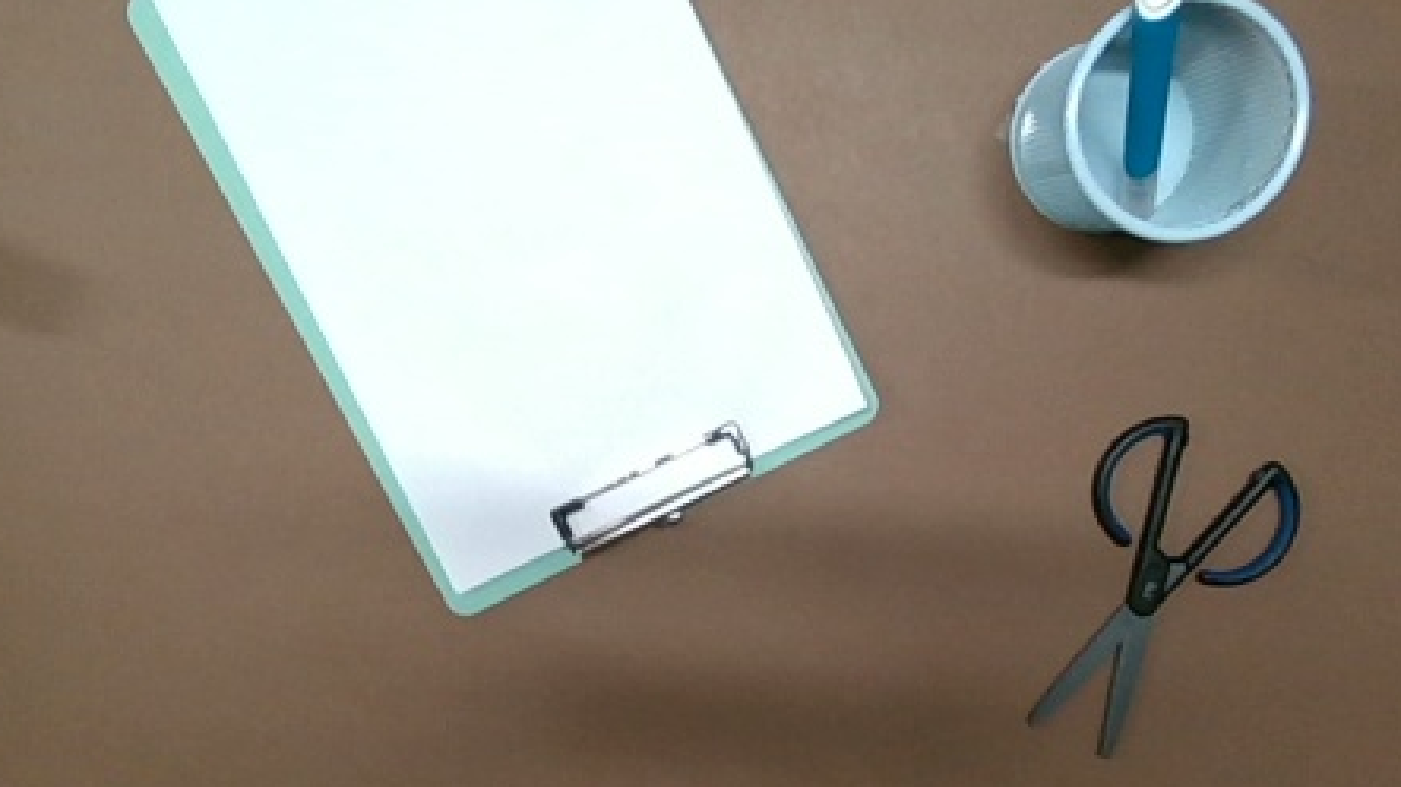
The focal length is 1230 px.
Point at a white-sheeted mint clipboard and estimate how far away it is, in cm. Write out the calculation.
Location: (498, 169)
Edges: (286, 308), (730, 86)
Size in pixels = √((730 - 286)² + (308 - 86)²) = 496 px
True size ≈ 22.1 cm
Depth = focal length · true size / size in pixels = 1230 · 22.1 / 496 = 54.8 cm
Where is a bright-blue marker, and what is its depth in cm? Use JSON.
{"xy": [1149, 86], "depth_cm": 44.9}
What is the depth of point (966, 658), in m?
0.578
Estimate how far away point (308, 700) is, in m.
0.585
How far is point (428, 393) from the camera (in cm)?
55.6
